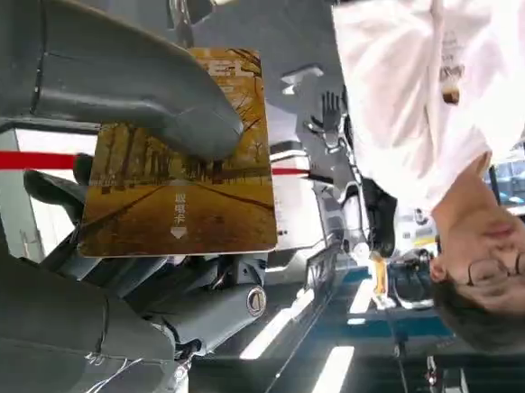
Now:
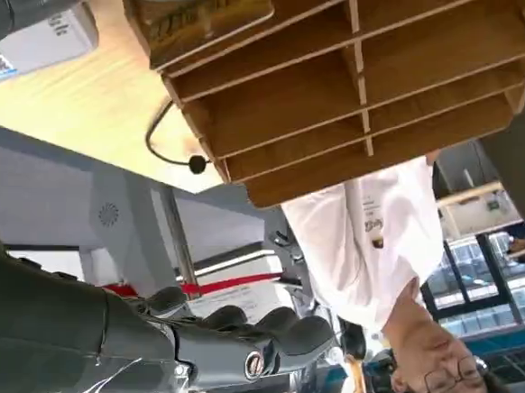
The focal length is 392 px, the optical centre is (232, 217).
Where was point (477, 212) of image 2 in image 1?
out of view
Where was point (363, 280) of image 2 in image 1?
[426, 143]
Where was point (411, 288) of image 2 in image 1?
[479, 166]
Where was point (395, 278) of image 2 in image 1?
[463, 149]
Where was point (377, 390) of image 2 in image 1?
[399, 291]
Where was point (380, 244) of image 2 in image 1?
[454, 99]
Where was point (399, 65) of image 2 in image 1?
out of view
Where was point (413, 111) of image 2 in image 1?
out of view
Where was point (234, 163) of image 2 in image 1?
out of view
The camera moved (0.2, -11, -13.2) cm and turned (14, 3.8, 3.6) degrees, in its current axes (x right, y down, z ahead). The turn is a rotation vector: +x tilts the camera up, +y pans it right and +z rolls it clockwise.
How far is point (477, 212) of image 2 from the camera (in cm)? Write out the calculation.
Match in image 1: out of view, so can't triangulate
Depth by eye ~ 261.0 cm
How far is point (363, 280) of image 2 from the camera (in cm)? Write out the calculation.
Match in image 1: (426, 143)
Lens distortion: small
Corrected for the turn = (426, 143) rotated by (-14, -3.8, -3.6) degrees = (389, 230)
Parallax in y = 230 - 280 = -50 px
Pixels from centre = 230 - 217 = 13 px
Depth = (focal length * move down - pixels from centre * move ahead) / parallax = (392 * (-11) - 13 * (-13.2)) / (-50) = (-4312 - (-171.6)) / (-50) = -4140.4 / (-50) = 82.8 cm
